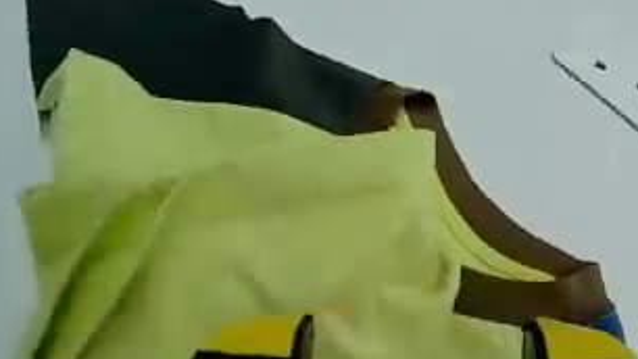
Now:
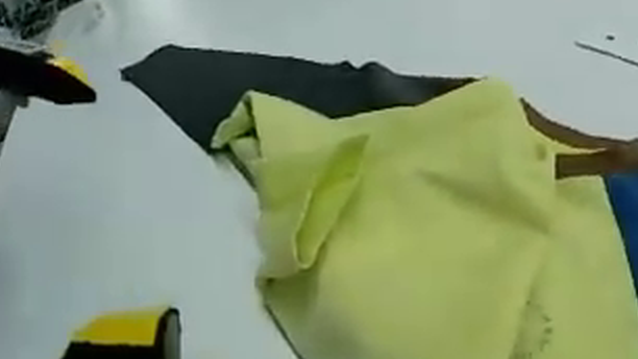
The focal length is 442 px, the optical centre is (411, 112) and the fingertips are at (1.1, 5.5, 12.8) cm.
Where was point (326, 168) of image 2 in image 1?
[102, 227]
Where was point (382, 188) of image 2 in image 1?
[181, 278]
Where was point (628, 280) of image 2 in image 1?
out of view
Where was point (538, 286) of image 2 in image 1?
out of view
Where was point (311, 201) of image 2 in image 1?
[73, 276]
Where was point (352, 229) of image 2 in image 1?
[131, 326]
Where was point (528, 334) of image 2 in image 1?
out of view
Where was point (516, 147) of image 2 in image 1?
[398, 263]
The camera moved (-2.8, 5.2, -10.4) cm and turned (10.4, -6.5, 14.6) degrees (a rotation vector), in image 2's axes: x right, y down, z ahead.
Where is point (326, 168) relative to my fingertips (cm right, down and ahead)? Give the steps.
Same point in image 1: (102, 227)
Lens distortion: too large to triangulate
Depth: about 21.3 cm
Right of the camera = (x - centre x) * depth / focal length = (326 - 411) * 21.3 / 442 = -4.1 cm
Down from the camera = (y - centre y) * depth / focal length = (168 - 112) * 21.3 / 442 = 2.7 cm
Offset = (right, down, depth) - fingertips = (-4.1, 2.7, 21.3) - (1.1, 5.5, 12.8) = (-5.2, -2.8, 8.5) cm
Between the fingers? no
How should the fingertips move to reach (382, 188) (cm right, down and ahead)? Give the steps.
Same point in image 1: (181, 278)
Lens distortion: too large to triangulate
Depth: about 21.7 cm
Right of the camera = (x - centre x) * depth / focal length = (382 - 411) * 21.7 / 442 = -1.4 cm
Down from the camera = (y - centre y) * depth / focal length = (188 - 112) * 21.7 / 442 = 3.7 cm
Offset = (right, down, depth) - fingertips = (-1.4, 3.7, 21.7) - (1.1, 5.5, 12.8) = (-2.5, -1.8, 8.9) cm
Between the fingers? no
